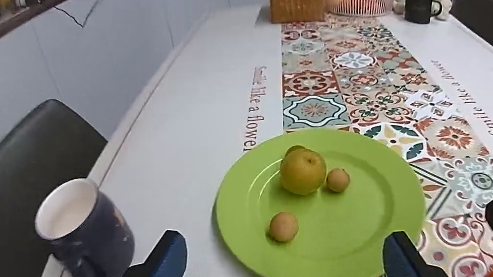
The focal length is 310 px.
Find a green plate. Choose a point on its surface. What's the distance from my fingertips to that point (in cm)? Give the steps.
Where the fingertips would meet: pixel (284, 234), depth ≈ 13.1 cm
Green plate: pixel (334, 251), depth ≈ 27.8 cm
Forward = object depth - fingertip depth = 27.8 - 13.1 = 14.7 cm
Right of the fingertips ≈ 4.7 cm
Down from the fingertips ≈ 5.7 cm
Straight-line distance = √(forward² + right² + down²) = √(14.7² + 4.7² + 5.7²) = 16.5 cm
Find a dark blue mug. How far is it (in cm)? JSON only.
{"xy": [90, 237], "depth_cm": 23.1}
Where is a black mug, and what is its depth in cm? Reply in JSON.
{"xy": [418, 1], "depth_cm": 77.5}
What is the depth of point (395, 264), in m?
0.106
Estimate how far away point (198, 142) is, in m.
0.438
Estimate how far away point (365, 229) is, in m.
0.297
